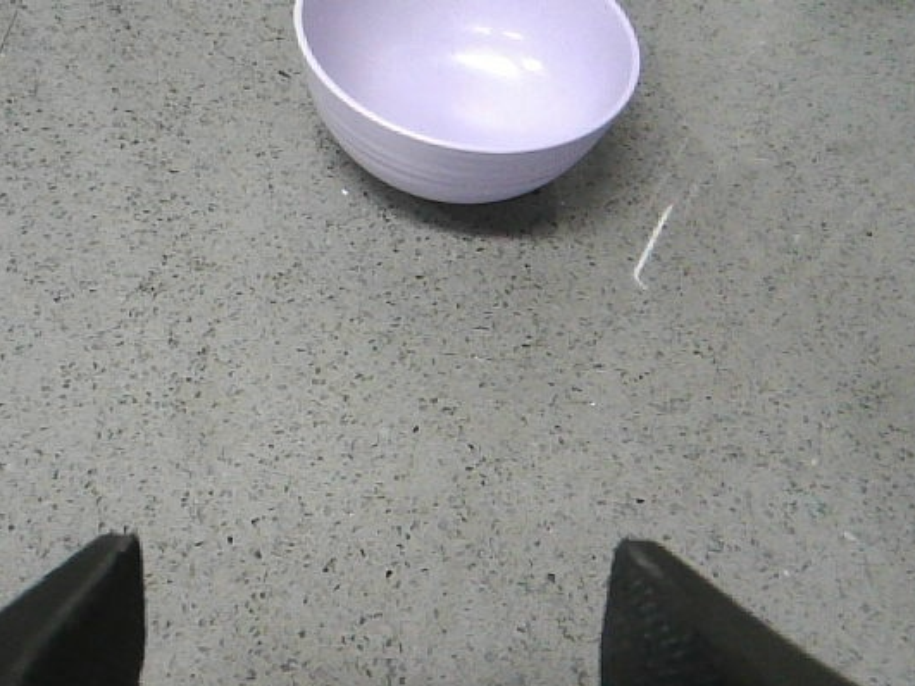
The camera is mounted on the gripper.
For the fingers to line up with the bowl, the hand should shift 0.043 m right.
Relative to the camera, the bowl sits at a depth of 0.383 m.
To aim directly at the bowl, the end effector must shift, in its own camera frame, up.
